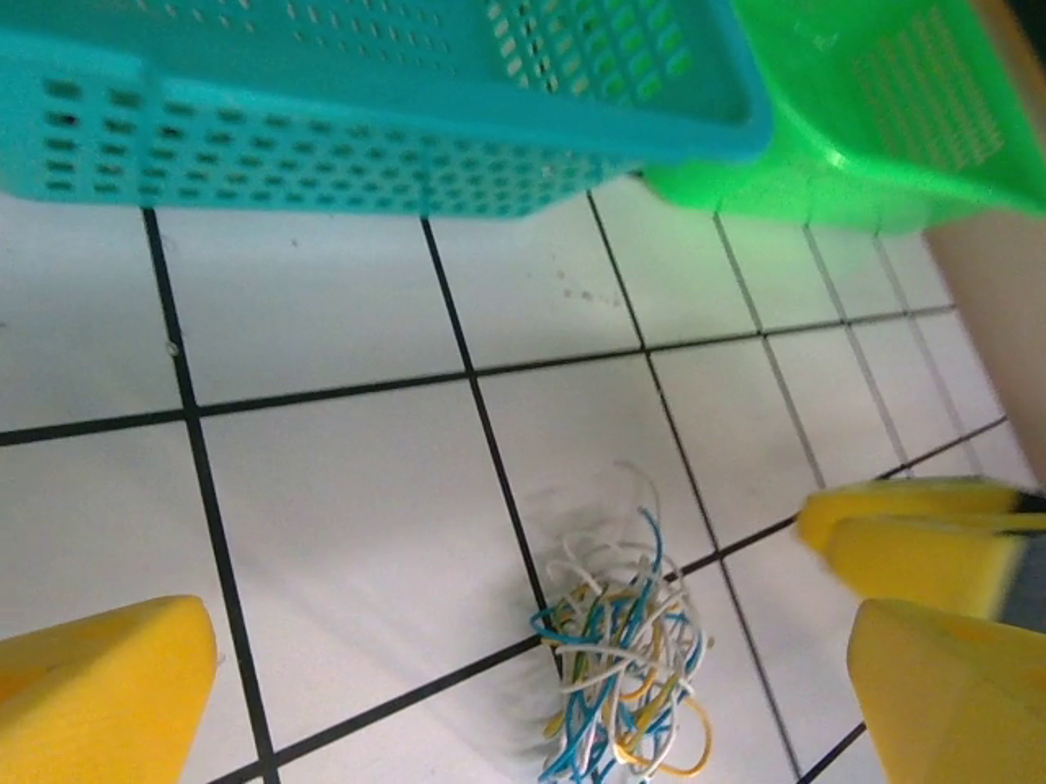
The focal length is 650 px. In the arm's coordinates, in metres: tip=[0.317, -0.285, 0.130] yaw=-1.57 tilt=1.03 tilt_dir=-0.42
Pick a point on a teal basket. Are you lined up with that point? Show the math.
Teal basket: pixel (419, 106)
Spot straight below the gripper: (291, 661)
Offset right in the image ~ -0.020 m (measured in the arm's xy plane; from this camera angle, the point appears right of the landing spot)
Offset up in the image ~ 0.104 m
Image right, in the arm's axes = (cos(yaw), sin(yaw)) = (cos(-1.57), sin(-1.57)) = (0.001, -1.000)
Image up, in the arm's axes = (-sin(yaw), cos(yaw)) = (1.000, 0.001)
Move = offset right * image right + offset up * image up = -0.020 * (0.001, -1.000) + 0.104 * (1.000, 0.001) = (0.104, 0.020) m
New position = tip + move = (0.317, -0.285) + (0.104, 0.020) = (0.421, -0.265) m
Length of the move = sqrt(0.104**2 + 0.020**2) = 0.106 m
Lined up (within 0.02 m)? 0.106 >= 0.02, so no
